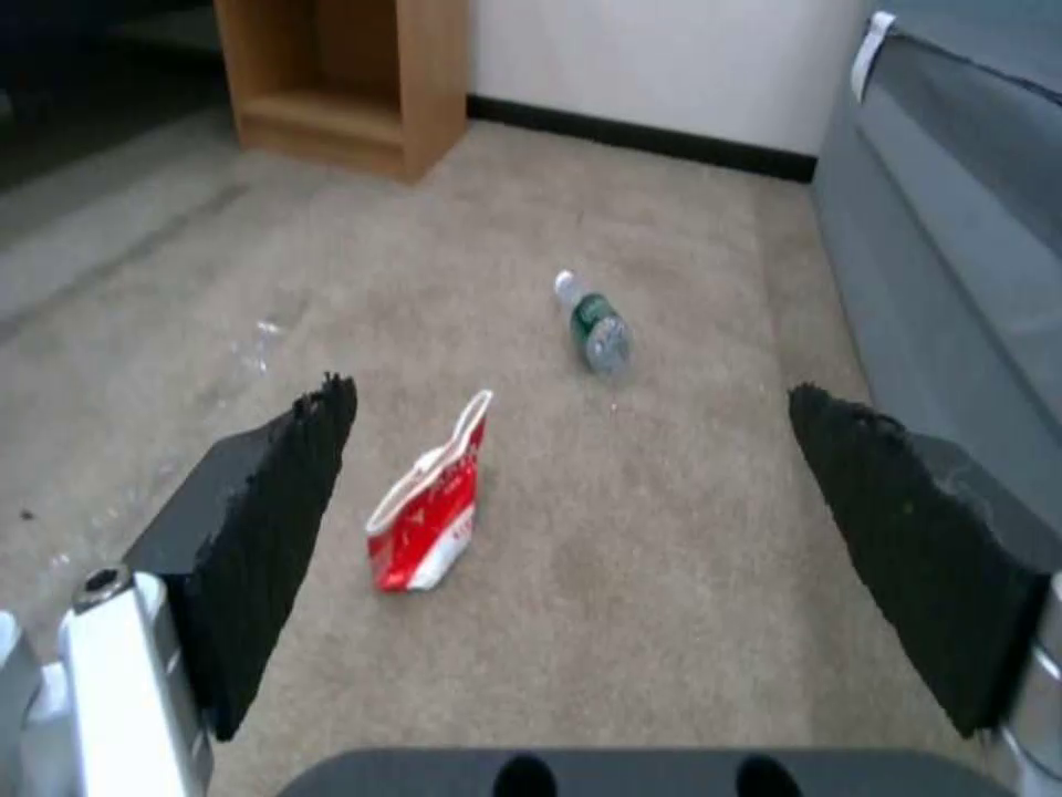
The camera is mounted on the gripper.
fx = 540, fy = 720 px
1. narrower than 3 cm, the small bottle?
no
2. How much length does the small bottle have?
about 16.3 cm
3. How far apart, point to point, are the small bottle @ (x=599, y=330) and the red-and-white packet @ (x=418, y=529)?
about 30.1 cm
